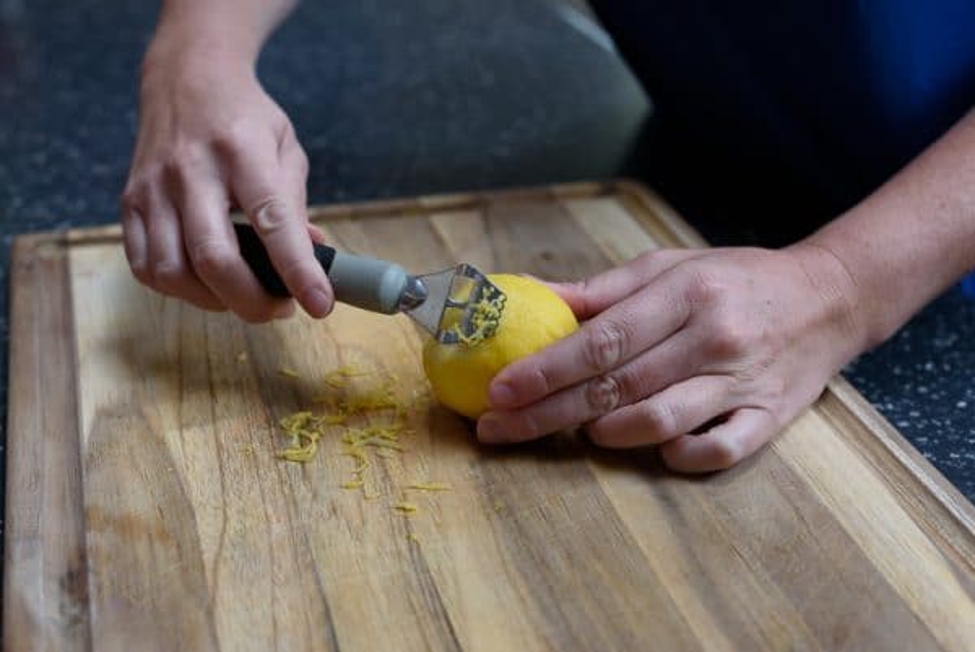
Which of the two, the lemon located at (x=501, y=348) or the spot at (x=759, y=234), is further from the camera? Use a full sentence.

Of the lemon located at (x=501, y=348) and the spot at (x=759, y=234), the one farther from the camera is the spot at (x=759, y=234).

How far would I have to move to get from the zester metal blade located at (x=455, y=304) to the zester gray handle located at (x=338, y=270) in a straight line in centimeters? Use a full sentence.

The vector from the zester metal blade located at (x=455, y=304) to the zester gray handle located at (x=338, y=270) has a length of 5.7 centimetres.

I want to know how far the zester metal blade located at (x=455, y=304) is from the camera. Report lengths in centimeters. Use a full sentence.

Relative to the camera, the zester metal blade located at (x=455, y=304) sits at a depth of 82.1 centimetres.

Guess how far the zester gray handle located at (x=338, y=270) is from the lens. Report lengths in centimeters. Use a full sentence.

The scene depth at the zester gray handle located at (x=338, y=270) is 81.5 centimetres.

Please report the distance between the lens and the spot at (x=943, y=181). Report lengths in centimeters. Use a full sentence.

The camera sees the spot at (x=943, y=181) at a depth of 84.2 centimetres.

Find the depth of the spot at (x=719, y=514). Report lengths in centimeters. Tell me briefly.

The spot at (x=719, y=514) is at a depth of 78.1 centimetres.

